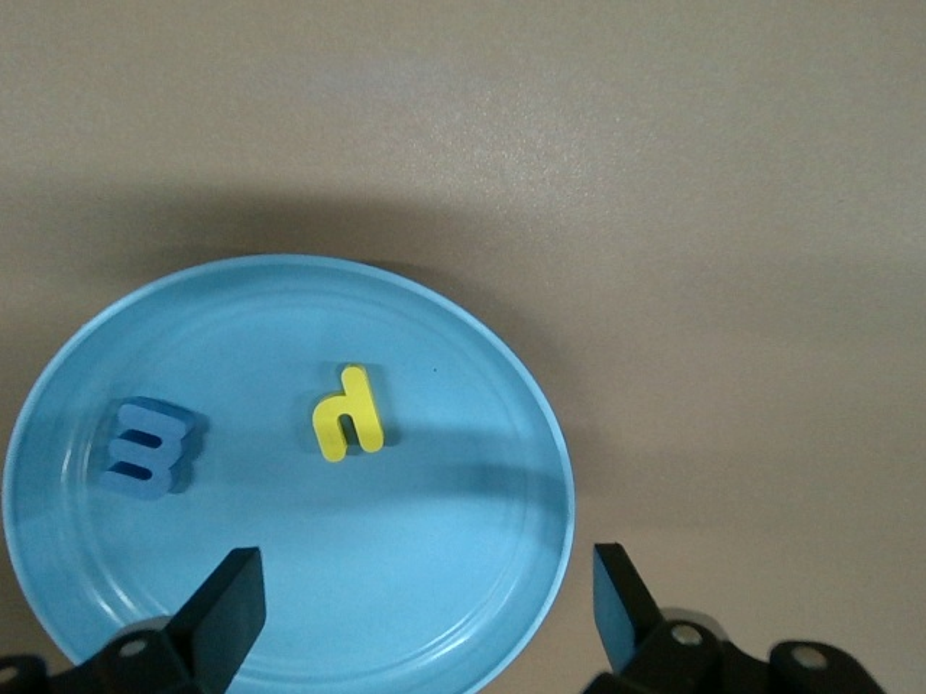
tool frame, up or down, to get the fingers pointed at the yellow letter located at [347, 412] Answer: up
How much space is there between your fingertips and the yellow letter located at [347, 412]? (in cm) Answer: about 6.3 centimetres
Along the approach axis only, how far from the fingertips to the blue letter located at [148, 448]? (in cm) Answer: about 3.9 centimetres
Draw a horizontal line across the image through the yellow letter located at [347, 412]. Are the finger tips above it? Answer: no
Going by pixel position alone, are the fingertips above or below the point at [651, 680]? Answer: above
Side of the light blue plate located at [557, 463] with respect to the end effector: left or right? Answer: right
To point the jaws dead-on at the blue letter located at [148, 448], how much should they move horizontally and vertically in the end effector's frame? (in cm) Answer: left 10.3 centimetres, then up 2.0 centimetres
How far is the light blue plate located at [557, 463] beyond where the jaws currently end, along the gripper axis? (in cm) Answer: about 4.1 centimetres
